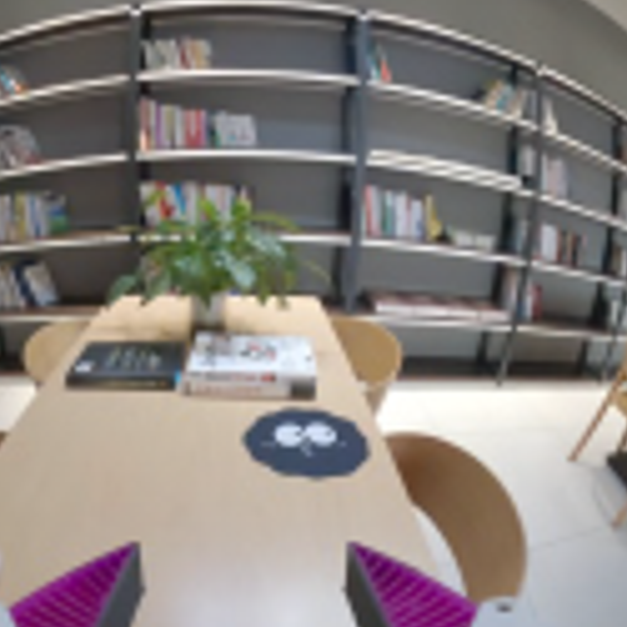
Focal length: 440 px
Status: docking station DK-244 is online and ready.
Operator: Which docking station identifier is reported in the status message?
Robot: DK-244
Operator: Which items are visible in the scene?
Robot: Table, chairs, books, bookshelves, plant, dark mat, gripper fingers
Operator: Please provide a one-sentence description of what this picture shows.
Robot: A light wooden table holding books, a leafy plant and a dark mat with a cartoon-like face stands in front of tall bookshelves, with two gripper fingers visible at the lower edge.
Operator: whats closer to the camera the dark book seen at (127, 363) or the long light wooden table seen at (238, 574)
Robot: the long light wooden table
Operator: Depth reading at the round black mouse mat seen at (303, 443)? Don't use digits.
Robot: seventy-four centimetres
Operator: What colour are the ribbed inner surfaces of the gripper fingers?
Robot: Purple
